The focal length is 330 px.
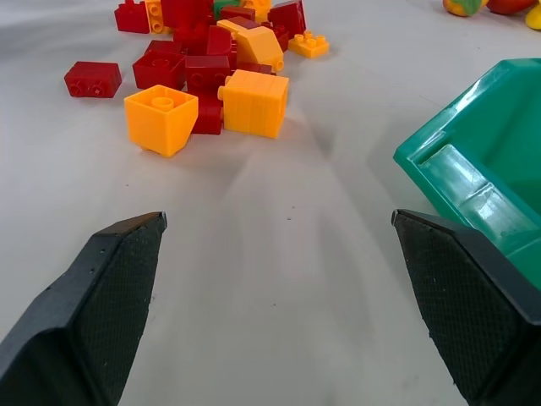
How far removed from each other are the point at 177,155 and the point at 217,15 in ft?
0.638

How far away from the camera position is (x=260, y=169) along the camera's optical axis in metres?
0.204

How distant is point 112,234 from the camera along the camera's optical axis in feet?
0.248

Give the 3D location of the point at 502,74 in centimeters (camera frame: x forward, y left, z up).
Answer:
(15.5, -11.1, 5.9)

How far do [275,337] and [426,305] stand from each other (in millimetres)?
66

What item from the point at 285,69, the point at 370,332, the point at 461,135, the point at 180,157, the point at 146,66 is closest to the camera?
the point at 370,332

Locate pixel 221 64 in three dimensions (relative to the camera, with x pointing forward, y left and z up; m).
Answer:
(0.230, 0.030, 0.093)

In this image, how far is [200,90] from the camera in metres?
0.235

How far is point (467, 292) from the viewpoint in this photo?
0.068 metres

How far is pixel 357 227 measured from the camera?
0.175 m

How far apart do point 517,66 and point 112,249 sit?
0.185 meters

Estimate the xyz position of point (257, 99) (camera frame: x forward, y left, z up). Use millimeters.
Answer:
(209, 5, 63)

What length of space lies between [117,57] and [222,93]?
145 mm

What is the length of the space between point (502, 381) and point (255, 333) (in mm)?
87

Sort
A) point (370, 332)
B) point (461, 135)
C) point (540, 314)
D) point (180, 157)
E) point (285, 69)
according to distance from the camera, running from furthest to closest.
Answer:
point (285, 69), point (180, 157), point (461, 135), point (370, 332), point (540, 314)

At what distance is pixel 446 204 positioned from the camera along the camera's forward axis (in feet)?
0.518

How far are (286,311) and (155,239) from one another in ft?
0.231

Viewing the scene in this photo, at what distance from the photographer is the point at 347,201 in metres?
0.188

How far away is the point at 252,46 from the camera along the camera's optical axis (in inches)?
10.73

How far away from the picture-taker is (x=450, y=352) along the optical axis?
73mm

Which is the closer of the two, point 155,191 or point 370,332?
point 370,332

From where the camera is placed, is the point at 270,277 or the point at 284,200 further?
the point at 284,200

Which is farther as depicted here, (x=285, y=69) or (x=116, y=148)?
(x=285, y=69)
